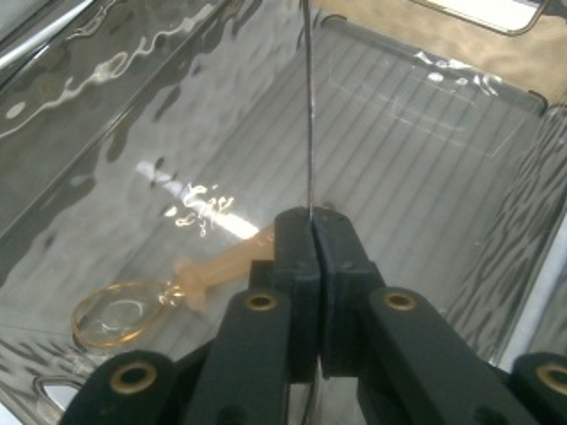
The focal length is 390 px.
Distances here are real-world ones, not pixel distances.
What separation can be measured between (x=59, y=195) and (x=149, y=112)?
0.049m

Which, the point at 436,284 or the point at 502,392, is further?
the point at 436,284

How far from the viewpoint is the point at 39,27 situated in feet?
0.908

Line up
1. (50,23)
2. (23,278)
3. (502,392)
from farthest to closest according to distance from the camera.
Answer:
(50,23), (23,278), (502,392)

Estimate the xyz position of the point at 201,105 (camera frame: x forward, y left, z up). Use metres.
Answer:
(0.190, 0.041, 0.053)

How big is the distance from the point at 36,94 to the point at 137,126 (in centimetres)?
5.4

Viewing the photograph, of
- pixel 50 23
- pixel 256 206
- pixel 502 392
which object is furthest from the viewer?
pixel 50 23

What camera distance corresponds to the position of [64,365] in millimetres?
151

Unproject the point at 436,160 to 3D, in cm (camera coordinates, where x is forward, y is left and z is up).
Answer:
(21.6, -8.5, 2.9)

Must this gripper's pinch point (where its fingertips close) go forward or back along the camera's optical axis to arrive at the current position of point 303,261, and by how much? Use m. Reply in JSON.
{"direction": "back", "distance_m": 0.031}

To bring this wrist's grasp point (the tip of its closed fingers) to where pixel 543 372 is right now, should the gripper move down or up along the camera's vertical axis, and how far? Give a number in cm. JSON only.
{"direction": "down", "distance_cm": 1.6}

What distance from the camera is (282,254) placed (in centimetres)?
8.4

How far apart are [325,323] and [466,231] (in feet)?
0.489

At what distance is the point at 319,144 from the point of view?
0.224m

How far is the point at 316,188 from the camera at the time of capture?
213 mm

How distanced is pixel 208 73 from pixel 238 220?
0.076m

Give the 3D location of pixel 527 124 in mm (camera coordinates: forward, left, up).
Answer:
(221, -138, 50)

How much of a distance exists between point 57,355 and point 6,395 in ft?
0.162

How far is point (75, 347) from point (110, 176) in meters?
0.086

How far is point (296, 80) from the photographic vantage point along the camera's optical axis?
0.244 meters

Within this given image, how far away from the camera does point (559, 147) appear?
0.532 ft

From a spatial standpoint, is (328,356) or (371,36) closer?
(328,356)

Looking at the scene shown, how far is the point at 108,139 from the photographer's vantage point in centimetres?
14.9

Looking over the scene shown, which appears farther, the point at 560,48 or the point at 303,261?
the point at 560,48

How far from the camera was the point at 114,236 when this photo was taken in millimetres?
183

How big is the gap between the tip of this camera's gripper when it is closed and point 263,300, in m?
0.043

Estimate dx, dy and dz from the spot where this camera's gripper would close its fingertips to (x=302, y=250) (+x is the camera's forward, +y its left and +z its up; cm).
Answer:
(-2.7, 0.2, -0.2)
